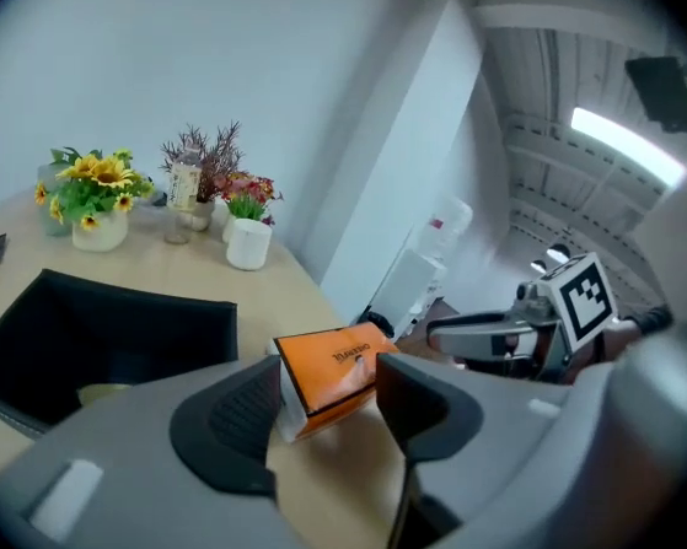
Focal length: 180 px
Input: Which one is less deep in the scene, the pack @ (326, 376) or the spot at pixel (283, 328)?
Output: the pack @ (326, 376)
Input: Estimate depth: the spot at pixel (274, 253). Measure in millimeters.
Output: 499 millimeters
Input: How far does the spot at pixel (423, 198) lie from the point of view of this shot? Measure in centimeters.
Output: 103.9 centimeters
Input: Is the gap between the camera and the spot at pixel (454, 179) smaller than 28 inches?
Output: no
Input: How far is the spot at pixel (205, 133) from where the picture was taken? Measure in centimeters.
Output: 48.7 centimeters
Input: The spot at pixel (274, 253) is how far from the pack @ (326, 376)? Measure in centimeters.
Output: 41.3 centimeters
